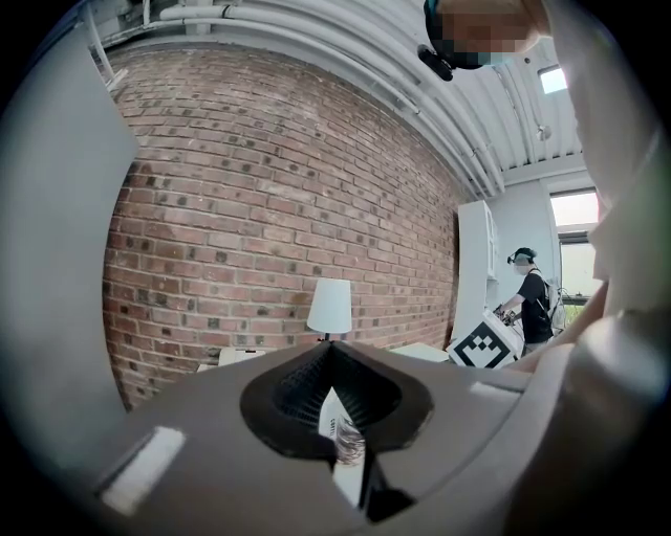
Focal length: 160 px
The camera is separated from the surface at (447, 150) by 53 in.
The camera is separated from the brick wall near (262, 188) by 21 in.
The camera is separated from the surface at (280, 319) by 22 in.
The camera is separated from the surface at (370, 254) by 31 in.
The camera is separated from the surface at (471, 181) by 72 in.
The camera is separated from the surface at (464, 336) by 6 in.
